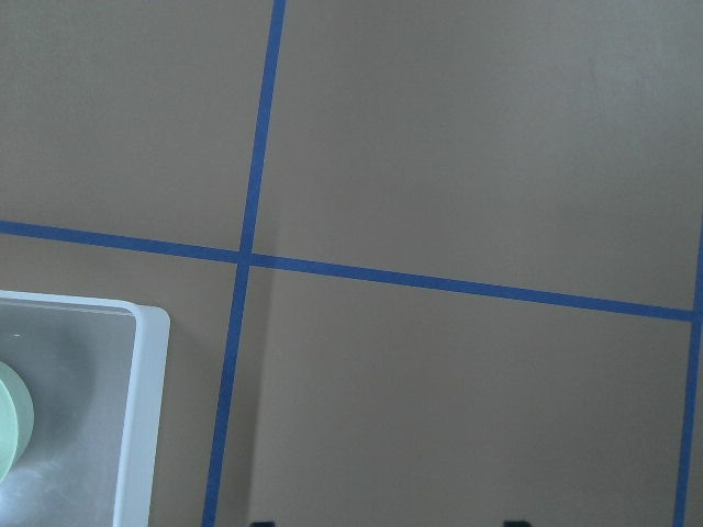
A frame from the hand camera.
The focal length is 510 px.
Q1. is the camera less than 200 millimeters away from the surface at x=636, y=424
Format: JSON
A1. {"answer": false}

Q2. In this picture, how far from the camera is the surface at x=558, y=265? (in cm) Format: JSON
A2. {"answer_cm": 44.2}

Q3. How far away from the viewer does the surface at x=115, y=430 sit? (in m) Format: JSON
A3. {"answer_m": 0.401}

